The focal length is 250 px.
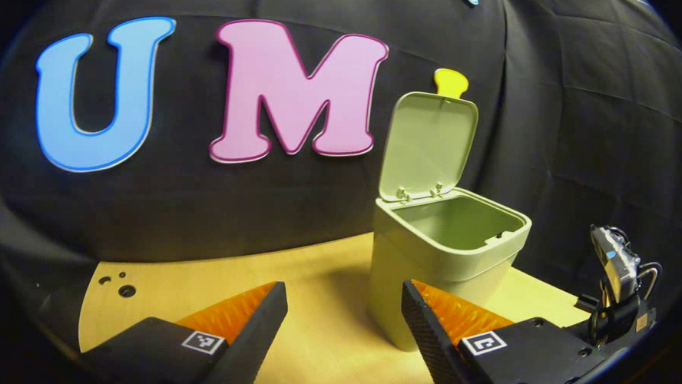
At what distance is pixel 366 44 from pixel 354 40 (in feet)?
0.103

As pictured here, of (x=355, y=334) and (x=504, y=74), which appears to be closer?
(x=355, y=334)

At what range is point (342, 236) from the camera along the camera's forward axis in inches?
27.10

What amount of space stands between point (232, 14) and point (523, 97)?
3.356 ft

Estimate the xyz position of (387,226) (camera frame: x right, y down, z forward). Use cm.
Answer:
(6.7, 5.8, 34.8)

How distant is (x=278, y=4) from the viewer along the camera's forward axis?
0.325 meters

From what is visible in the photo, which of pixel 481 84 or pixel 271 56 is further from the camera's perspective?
pixel 481 84

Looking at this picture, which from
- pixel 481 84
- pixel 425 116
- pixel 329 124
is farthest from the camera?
pixel 481 84

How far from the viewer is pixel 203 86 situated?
344mm

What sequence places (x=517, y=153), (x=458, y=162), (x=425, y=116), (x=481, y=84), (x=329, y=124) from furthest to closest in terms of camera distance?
1. (x=517, y=153)
2. (x=481, y=84)
3. (x=329, y=124)
4. (x=458, y=162)
5. (x=425, y=116)

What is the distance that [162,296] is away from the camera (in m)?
0.399

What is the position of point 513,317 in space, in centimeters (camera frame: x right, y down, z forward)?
(39.7, 34.3, 39.4)

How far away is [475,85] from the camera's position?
0.654 meters

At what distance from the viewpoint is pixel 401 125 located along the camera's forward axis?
35.1 centimetres

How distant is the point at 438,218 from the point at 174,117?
0.553 m

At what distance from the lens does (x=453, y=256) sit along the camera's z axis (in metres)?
0.236

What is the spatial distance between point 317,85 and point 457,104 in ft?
0.890

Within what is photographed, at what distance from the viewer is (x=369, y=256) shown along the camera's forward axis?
0.661 m

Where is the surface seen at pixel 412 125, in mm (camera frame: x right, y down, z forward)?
(112, -116, 358)

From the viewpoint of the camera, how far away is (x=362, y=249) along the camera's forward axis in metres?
0.687

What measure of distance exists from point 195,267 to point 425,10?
978 millimetres

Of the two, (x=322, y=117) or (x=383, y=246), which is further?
(x=322, y=117)

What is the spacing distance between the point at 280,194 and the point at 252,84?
27.3 cm
